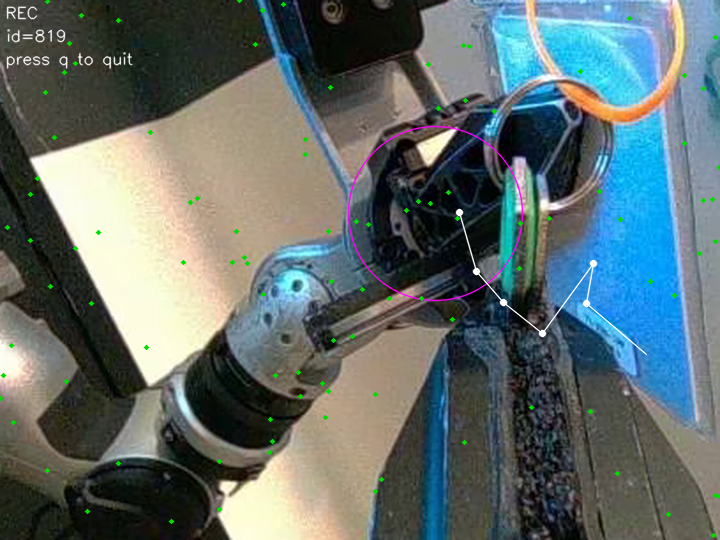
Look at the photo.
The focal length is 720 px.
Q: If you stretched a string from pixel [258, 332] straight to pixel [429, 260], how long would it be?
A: about 144 mm
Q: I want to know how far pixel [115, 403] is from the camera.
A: about 359 mm
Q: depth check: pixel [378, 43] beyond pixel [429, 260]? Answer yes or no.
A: yes
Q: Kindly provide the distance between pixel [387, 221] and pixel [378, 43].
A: about 65 mm
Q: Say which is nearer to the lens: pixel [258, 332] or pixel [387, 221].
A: pixel [387, 221]
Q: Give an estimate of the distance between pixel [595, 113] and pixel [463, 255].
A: about 56 mm
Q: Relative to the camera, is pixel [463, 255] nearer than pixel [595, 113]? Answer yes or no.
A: no
